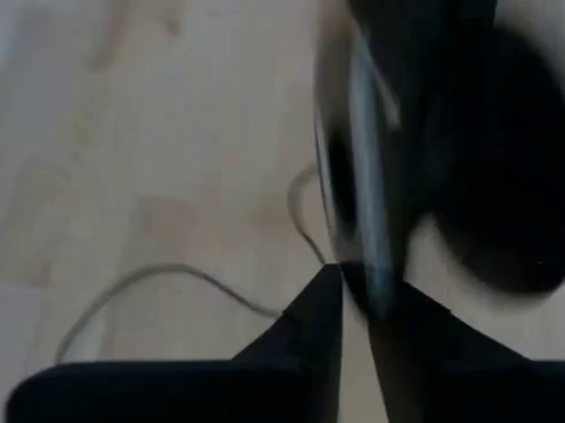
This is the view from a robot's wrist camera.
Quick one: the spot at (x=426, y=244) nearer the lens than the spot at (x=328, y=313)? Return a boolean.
False

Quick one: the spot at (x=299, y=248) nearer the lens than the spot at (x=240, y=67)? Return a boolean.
True

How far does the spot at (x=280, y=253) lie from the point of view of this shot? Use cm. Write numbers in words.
Twenty-four centimetres.

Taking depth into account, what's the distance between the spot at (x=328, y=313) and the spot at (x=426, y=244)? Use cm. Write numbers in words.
Eighteen centimetres.

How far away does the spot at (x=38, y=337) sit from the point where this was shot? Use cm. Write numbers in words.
Twenty-four centimetres.

